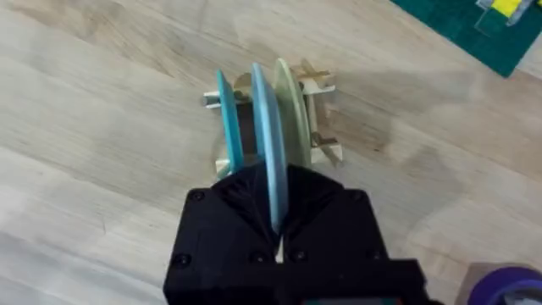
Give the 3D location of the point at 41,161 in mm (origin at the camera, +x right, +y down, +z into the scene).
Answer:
(-247, 14, 327)

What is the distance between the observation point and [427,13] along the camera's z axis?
0.30 metres

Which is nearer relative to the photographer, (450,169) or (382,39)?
(382,39)

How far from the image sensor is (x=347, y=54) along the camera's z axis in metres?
0.31

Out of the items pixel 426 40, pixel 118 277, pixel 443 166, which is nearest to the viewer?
pixel 426 40

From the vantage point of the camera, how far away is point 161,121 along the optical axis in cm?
31.9

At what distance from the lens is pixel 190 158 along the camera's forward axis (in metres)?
0.33

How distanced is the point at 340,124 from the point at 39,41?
312mm

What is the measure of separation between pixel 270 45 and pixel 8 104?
27.6 cm

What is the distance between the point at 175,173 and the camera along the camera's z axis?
328 millimetres

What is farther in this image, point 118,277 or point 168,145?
point 118,277

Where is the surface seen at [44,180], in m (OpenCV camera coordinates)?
(-0.246, 0.034, 0.331)

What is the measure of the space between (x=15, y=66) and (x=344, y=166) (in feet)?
1.15

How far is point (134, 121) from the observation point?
1.047 ft

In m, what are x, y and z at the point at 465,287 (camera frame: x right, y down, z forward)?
(0.213, 0.156, 0.346)

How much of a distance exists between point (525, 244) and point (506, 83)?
17.7cm

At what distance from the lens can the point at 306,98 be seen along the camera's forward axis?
0.30 meters

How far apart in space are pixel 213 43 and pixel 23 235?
11.69 inches

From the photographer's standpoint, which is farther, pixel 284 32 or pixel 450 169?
pixel 450 169

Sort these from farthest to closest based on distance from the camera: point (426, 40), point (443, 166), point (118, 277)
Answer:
point (118, 277)
point (443, 166)
point (426, 40)

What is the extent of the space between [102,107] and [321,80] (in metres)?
0.22

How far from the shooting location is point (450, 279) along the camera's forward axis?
0.34 metres

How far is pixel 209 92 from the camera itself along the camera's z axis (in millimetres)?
309
